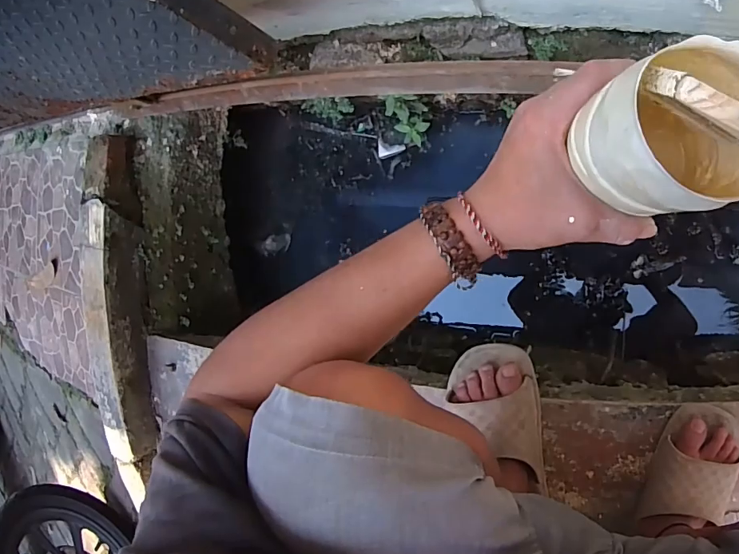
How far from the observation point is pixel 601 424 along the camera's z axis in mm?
514

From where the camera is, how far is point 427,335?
84.0 centimetres

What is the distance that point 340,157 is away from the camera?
3.283 feet

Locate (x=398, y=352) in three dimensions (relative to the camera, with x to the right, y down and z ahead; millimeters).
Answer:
(46, 126, 828)

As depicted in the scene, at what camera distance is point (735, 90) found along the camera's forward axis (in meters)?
0.19

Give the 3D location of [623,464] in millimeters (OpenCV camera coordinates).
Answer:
(287, 234, 502)

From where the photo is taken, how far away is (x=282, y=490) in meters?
0.20

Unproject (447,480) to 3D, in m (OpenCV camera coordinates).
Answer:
(0.032, 0.099, 0.224)

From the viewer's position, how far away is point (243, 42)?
0.47 meters

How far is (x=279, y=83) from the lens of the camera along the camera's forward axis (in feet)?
2.08

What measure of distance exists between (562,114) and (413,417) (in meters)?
0.18

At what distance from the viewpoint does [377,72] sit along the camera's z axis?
0.56 m

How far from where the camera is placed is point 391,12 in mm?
637
